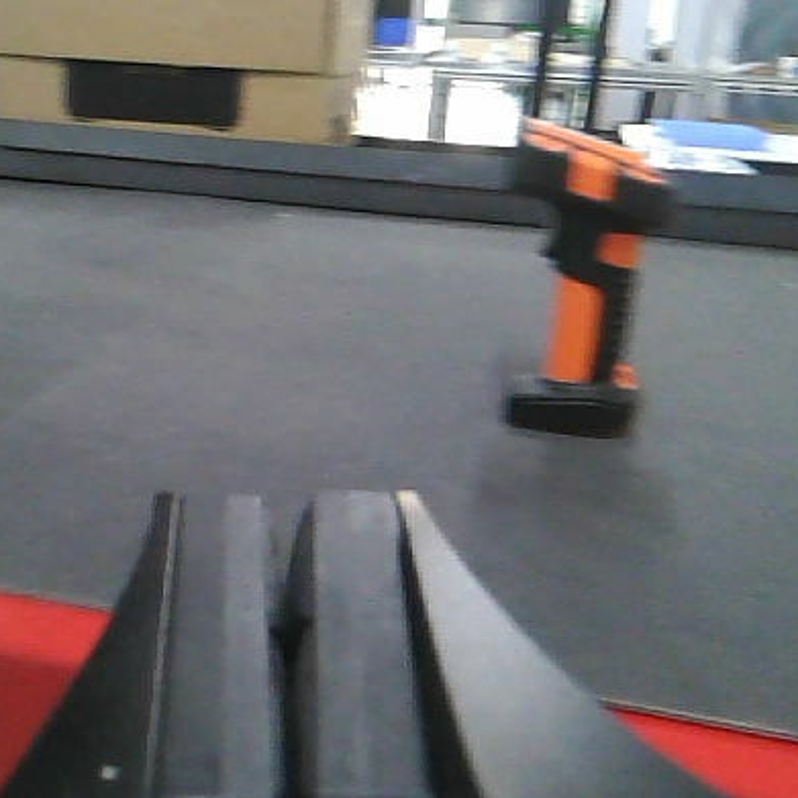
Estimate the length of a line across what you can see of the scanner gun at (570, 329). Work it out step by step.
True size ≈ 17.7 cm
Edges: (556, 434), (598, 137)
Size in the image = √((598 − 556)² + (434 − 137)²) = 300 px
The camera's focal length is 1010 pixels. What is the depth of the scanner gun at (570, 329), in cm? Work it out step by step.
Depth = focal length × true size ÷ size in the image = 1010 × 17.7 ÷ 300 = 59.6 cm
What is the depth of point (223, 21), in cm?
121.4
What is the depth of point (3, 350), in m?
0.716
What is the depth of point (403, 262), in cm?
99.3
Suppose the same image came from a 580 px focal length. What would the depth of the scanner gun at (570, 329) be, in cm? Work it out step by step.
Depth = focal length × true size ÷ size in the image = 580 × 17.7 ÷ 300 = 34.2 cm
